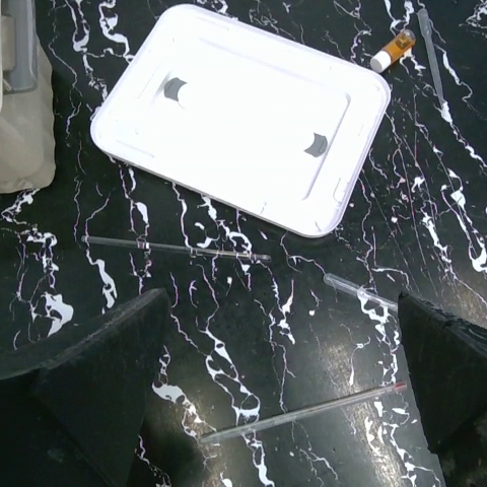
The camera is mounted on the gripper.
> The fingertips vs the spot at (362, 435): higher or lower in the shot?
higher
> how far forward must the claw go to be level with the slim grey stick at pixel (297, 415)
roughly 39 mm
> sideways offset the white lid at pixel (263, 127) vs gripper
left by 27 mm
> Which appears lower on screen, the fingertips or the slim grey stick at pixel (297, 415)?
the slim grey stick at pixel (297, 415)
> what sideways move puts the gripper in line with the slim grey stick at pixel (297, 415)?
right by 12 mm
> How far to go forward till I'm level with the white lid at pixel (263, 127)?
roughly 315 mm
